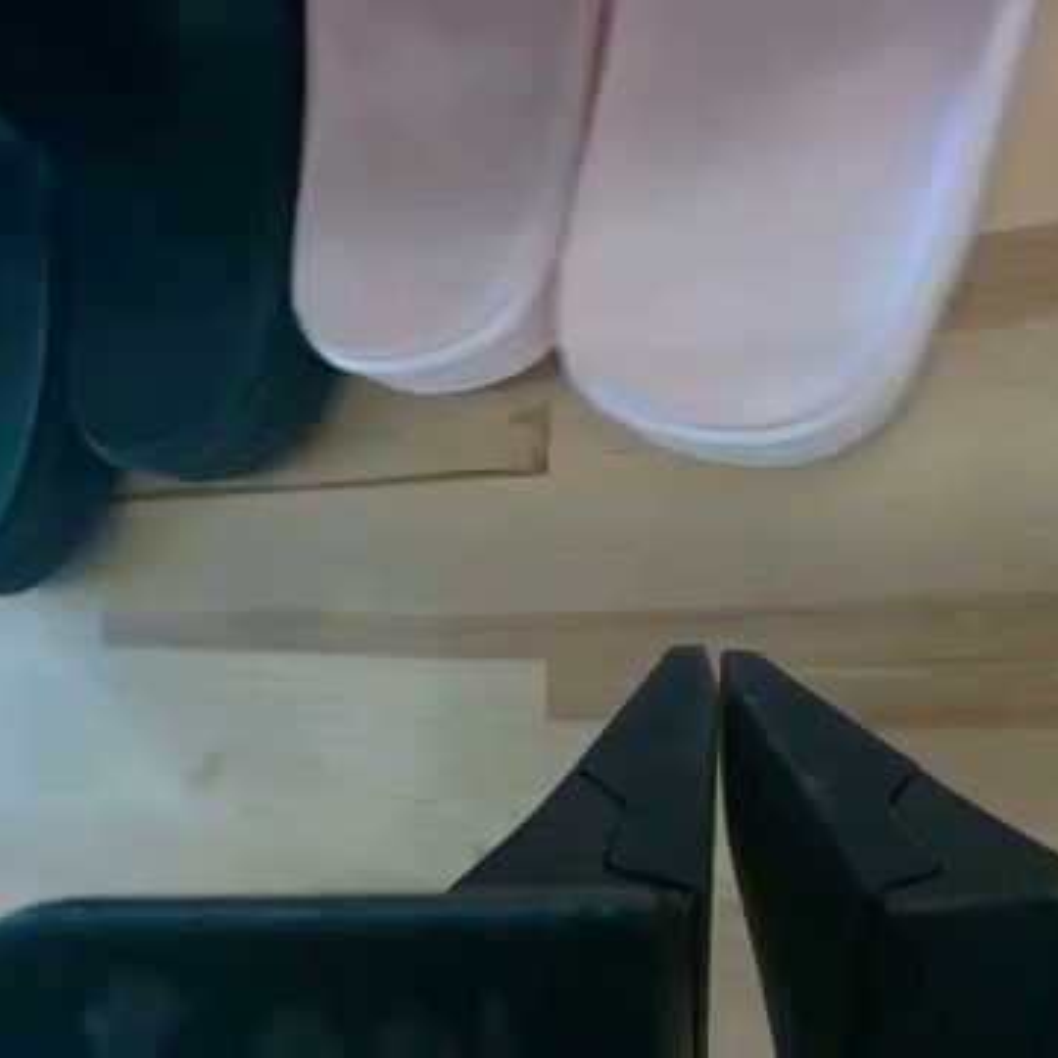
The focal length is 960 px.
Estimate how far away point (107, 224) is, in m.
0.261
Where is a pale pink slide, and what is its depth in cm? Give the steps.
Pixel: (797, 119)
Edge pixels: (583, 171), (966, 249)
Size in pixels = √((966 - 583)² + (249 - 171)²) = 391 px
Actual size ≈ 7.9 cm
Depth = focal length · actual size / size in pixels = 960 · 7.9 / 391 = 19.4 cm
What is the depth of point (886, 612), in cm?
19.3
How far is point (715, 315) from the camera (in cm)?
18.3
